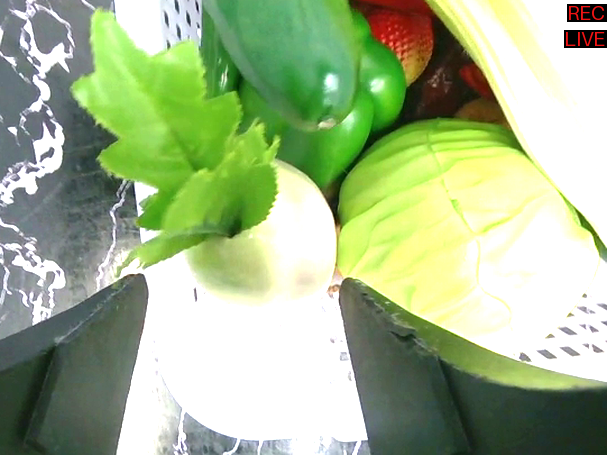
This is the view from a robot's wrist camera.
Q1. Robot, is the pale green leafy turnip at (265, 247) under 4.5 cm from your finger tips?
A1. yes

